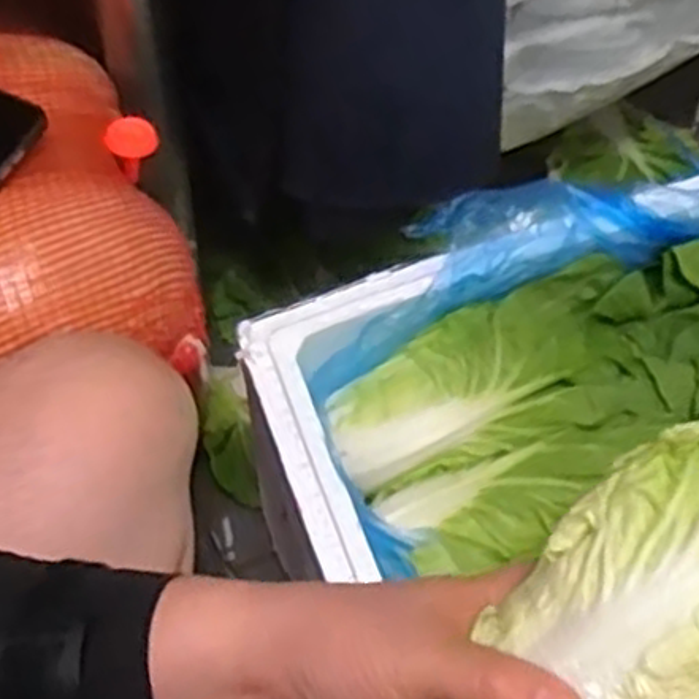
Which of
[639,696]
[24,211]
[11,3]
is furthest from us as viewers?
[11,3]

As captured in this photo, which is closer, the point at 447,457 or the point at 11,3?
the point at 447,457

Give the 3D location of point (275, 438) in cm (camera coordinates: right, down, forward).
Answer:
(-4.6, 5.5, 62.8)

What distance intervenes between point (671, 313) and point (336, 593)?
1.547ft

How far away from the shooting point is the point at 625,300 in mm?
743

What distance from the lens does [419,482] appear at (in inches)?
26.70

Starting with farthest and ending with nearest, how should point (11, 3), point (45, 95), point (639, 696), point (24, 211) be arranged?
point (11, 3), point (45, 95), point (24, 211), point (639, 696)

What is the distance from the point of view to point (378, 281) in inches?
27.04

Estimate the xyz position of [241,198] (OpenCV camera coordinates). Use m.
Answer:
(-0.081, -0.113, 0.761)

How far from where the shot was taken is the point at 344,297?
68.1 centimetres

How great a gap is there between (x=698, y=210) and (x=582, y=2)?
0.253m

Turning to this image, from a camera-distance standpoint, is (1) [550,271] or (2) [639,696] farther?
(1) [550,271]

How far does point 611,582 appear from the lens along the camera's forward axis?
1.058 feet

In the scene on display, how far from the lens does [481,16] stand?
666 millimetres

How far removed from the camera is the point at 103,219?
1.923 feet

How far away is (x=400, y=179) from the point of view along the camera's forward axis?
2.617 feet

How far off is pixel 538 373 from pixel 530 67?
317 millimetres

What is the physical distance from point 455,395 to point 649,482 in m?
0.342

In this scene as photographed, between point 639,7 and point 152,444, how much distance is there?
637mm

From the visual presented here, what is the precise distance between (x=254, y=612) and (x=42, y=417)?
173 mm

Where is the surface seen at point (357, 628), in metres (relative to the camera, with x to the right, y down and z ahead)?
(0.003, 0.092, 0.338)

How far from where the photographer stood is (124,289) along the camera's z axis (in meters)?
0.578

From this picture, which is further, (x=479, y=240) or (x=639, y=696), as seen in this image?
(x=479, y=240)
